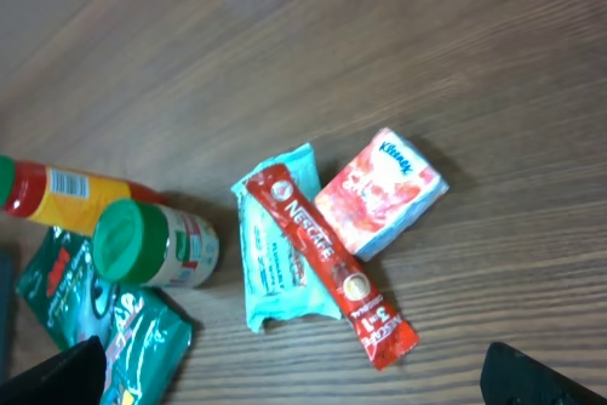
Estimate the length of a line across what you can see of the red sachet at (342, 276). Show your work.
Actual size ~ 15.2 cm
Opposite edges: (265, 168), (399, 355)
Size in the image = sqrt((399 - 265)**2 + (355 - 168)**2) = 230 px
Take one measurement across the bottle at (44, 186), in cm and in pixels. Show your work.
Actual size ~ 4.5 cm
Opposite edges: (37, 222), (49, 166)
Size in the image = sqrt((49 - 37)**2 + (222 - 166)**2) = 57 px
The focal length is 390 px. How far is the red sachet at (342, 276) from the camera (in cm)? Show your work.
Depth = focal length * actual size / size in the image = 390 * 15.2 / 230 = 25.8 cm
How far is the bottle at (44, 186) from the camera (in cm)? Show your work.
Depth = focal length * actual size / size in the image = 390 * 4.5 / 57 = 30.8 cm
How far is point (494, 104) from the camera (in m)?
0.25
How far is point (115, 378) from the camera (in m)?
0.35
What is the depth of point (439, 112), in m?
0.27
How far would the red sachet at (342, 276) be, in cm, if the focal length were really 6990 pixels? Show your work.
Depth = focal length * actual size / size in the image = 6990 * 15.2 / 230 = 461.9 cm
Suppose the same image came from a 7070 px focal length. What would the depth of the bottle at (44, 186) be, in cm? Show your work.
Depth = focal length * actual size / size in the image = 7070 * 4.5 / 57 = 558.2 cm
